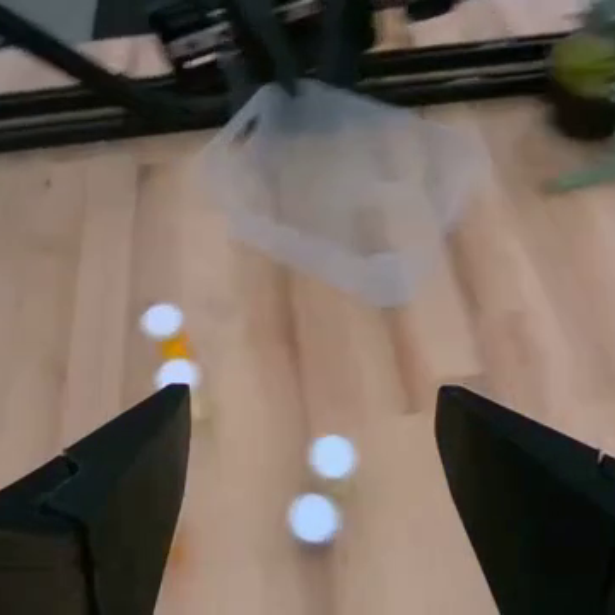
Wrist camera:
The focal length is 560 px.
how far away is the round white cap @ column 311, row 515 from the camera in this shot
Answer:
315 millimetres
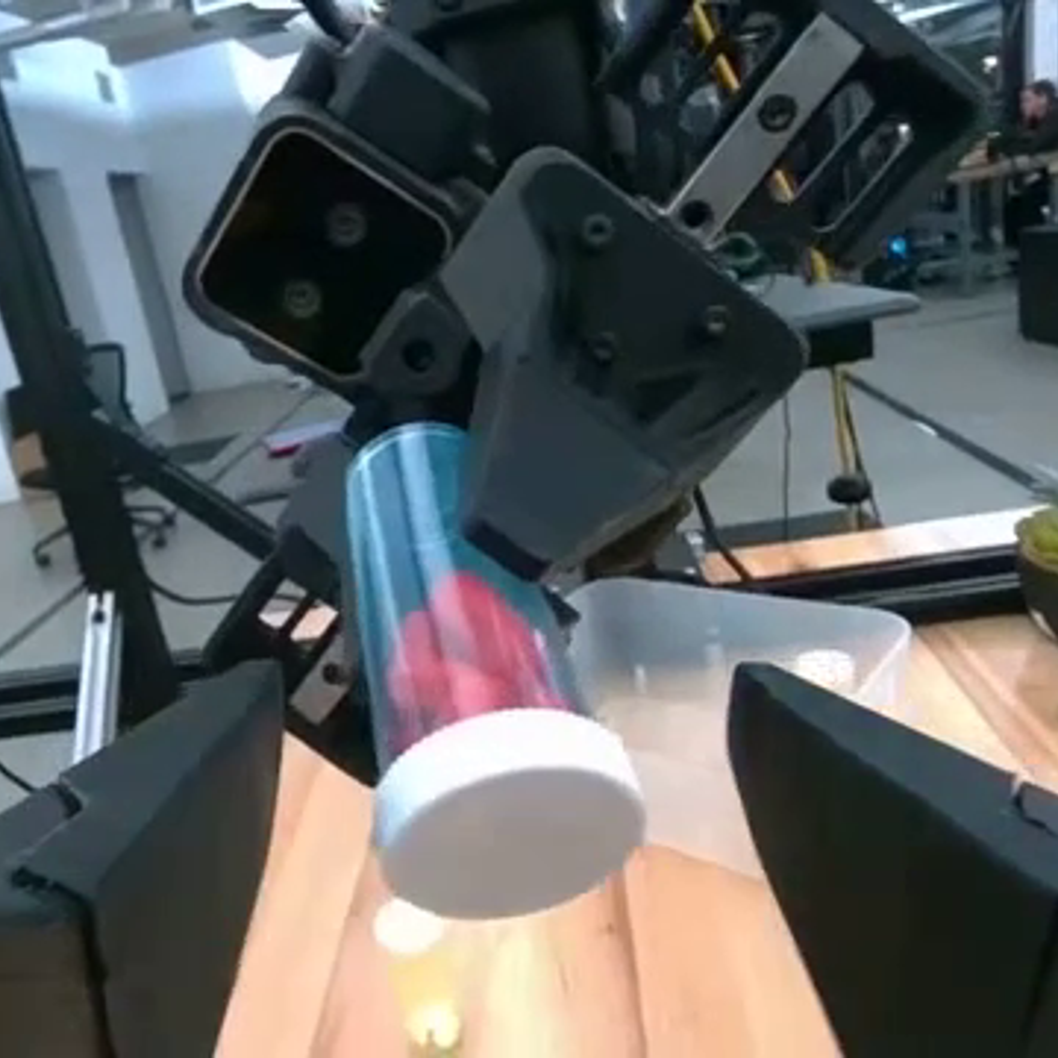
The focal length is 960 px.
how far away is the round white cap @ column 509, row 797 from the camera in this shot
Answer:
98 millimetres
